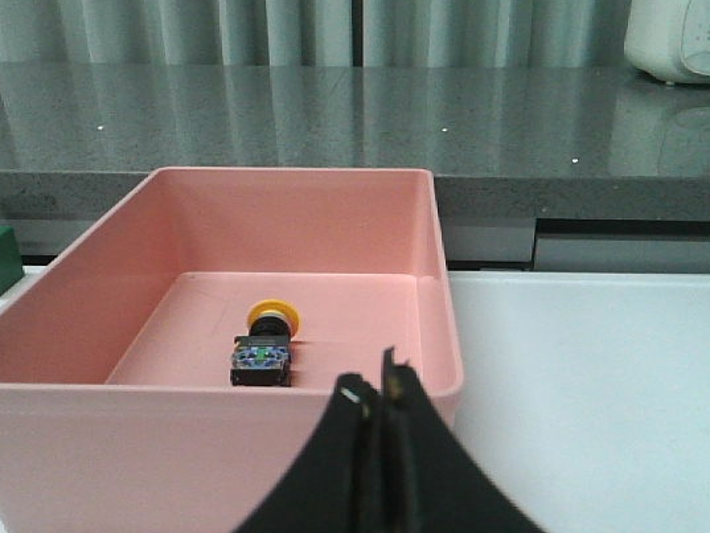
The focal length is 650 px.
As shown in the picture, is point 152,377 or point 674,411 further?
point 152,377

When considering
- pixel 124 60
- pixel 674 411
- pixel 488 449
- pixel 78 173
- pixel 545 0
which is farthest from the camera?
pixel 124 60

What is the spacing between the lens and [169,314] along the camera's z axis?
21.18 inches

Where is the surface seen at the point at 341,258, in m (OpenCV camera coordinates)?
(-0.012, -0.007, 0.593)

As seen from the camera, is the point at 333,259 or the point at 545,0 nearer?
the point at 333,259

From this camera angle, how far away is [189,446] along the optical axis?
30.2 centimetres

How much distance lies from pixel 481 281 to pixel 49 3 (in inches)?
39.70

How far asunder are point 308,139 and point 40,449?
1.475 ft

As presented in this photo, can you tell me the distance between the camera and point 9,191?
0.598 metres

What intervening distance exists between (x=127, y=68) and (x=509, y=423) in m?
0.913

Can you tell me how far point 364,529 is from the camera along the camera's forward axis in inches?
2.85

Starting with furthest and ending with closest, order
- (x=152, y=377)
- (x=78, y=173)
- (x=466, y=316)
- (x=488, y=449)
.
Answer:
1. (x=78, y=173)
2. (x=466, y=316)
3. (x=152, y=377)
4. (x=488, y=449)

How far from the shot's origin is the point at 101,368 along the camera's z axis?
1.480 feet

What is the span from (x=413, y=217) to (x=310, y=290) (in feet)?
0.366

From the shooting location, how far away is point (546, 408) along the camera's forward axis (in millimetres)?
431

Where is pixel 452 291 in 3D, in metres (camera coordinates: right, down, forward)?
(0.086, 0.022, 0.574)

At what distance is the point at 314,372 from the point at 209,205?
197 millimetres

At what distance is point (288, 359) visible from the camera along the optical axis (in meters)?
0.436

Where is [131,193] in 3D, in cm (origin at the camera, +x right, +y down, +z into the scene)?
(-17.4, -5.7, 51.2)

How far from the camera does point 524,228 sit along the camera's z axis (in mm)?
594

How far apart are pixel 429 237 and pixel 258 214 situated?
0.559 ft

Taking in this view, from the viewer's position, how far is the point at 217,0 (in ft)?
3.753
